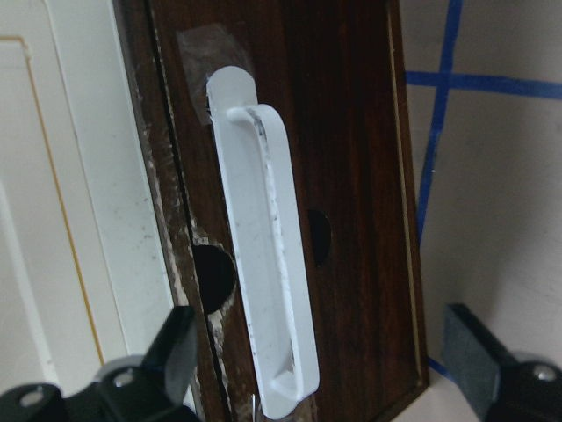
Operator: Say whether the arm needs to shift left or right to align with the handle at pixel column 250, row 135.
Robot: Left.
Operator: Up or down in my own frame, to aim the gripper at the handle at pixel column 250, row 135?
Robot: Up.
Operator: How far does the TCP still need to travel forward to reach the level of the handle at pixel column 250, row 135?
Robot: 0.070 meters.
